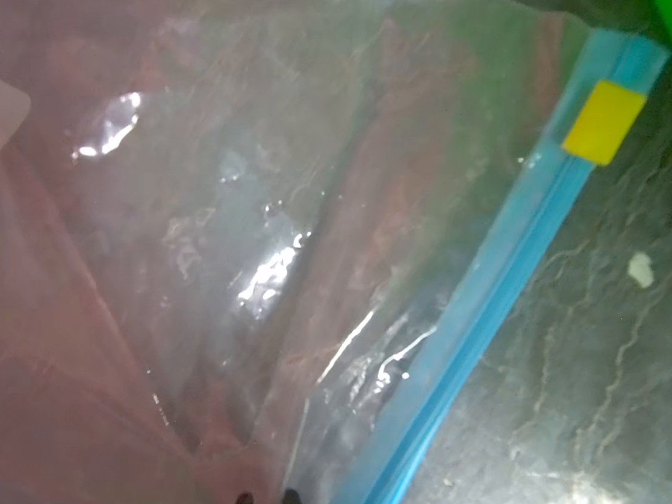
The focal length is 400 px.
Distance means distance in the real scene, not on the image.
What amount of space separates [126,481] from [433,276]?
0.313 feet

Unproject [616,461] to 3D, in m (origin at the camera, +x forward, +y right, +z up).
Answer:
(0.105, 0.065, -0.047)

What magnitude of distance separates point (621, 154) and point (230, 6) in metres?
0.103

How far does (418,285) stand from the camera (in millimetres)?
106

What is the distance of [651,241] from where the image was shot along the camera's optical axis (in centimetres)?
10.9

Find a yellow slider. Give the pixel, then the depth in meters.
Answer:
(601, 121), 0.110 meters

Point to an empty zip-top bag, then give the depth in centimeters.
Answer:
(226, 205), 10.5 centimeters

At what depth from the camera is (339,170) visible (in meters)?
0.107

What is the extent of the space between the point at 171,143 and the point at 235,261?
0.034 meters

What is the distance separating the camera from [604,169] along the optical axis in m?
0.110

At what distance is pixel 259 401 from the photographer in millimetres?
102

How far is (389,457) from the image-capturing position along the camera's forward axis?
0.337ft

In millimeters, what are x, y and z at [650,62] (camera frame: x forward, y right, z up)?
(112, 72, 41)

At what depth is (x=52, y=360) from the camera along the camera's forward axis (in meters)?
0.099

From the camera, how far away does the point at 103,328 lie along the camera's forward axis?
10.1cm

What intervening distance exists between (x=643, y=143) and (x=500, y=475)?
8.1 centimetres
